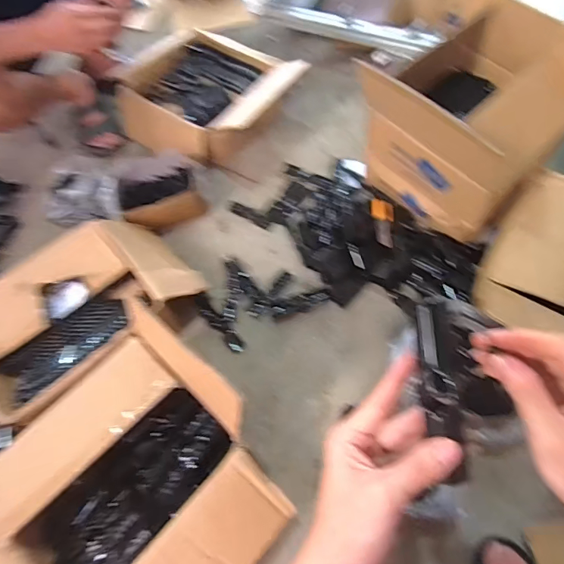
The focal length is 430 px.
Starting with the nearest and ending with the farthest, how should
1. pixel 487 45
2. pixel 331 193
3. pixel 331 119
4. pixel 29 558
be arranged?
pixel 29 558 < pixel 487 45 < pixel 331 193 < pixel 331 119

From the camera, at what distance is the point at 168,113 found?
1.092m

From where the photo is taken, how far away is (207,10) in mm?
1510

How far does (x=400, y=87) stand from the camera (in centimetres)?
73.7

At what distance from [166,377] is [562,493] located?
0.594 metres

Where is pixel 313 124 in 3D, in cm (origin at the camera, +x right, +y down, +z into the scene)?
(9.3, -44.0, 115.6)

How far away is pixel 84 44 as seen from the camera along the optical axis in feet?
3.081

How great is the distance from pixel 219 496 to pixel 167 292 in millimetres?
377

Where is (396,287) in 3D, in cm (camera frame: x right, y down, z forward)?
(25.3, 0.8, 91.2)

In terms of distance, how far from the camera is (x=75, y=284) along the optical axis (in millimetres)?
905

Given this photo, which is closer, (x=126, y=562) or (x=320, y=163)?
(x=126, y=562)

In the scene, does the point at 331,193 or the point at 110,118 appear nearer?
the point at 331,193

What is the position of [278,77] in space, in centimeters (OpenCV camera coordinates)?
(-0.3, -51.4, 104.3)

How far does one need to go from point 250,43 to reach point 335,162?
642 millimetres

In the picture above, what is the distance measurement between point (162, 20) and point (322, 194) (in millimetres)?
1011

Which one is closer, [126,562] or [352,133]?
[126,562]

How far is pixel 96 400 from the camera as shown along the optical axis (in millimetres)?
736

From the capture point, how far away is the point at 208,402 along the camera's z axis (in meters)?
0.716

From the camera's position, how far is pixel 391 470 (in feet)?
0.983

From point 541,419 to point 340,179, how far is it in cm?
86.6

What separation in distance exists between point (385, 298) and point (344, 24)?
2.625ft

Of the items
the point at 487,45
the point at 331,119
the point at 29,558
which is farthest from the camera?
the point at 331,119

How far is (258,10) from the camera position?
120.6 centimetres
